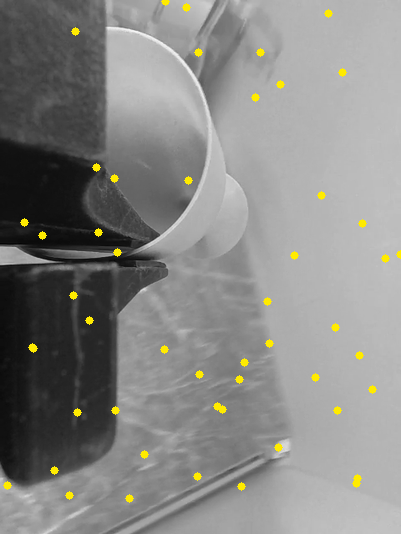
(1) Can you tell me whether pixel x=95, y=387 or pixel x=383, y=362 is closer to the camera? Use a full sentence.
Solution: Comparing pixel x=95, y=387 with pixel x=383, y=362, the nearer to the camera is pixel x=95, y=387.
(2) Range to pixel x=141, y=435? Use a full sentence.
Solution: Along the camera's viewing axis, pixel x=141, y=435 is 524mm out.
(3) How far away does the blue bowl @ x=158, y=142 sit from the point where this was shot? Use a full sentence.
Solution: The photo places the blue bowl @ x=158, y=142 at a depth of 165mm.
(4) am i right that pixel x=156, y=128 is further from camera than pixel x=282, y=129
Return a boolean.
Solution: False
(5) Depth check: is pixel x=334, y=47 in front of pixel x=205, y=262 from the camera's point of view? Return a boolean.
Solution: True
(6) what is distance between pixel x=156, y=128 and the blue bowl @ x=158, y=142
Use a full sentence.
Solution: The estimated distance from the blue bowl @ x=158, y=142 to pixel x=156, y=128 is 8mm.
